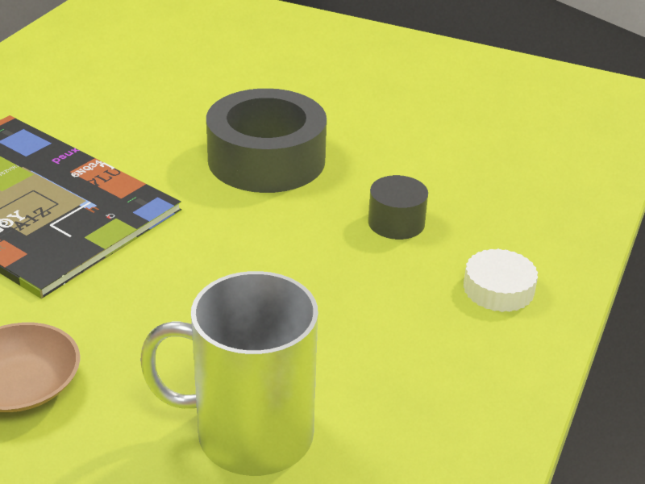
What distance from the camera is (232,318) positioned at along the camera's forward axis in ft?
2.37

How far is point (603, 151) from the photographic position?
1058mm

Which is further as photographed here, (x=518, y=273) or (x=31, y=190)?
(x=31, y=190)

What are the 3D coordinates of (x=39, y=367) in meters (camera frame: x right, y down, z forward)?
(-0.211, 0.093, 0.780)

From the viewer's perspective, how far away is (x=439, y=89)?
3.778ft

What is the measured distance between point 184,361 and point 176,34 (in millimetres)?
565

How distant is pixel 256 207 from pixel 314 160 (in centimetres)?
7.4

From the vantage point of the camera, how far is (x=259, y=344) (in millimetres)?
742

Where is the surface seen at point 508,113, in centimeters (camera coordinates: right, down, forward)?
(19.8, -13.7, 111.4)

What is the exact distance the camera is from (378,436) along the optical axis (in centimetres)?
73.9

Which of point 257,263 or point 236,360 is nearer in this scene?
point 236,360

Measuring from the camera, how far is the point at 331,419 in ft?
2.46

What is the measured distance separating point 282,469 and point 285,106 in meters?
0.43

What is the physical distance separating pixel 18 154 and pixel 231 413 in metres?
0.45

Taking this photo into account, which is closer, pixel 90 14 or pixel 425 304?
pixel 425 304

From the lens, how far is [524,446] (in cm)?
73.6

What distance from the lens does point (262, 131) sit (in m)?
1.05

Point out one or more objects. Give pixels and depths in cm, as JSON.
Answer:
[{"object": "cylinder", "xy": [397, 206], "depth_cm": 90.8}, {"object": "cap", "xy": [500, 280], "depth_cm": 85.4}]
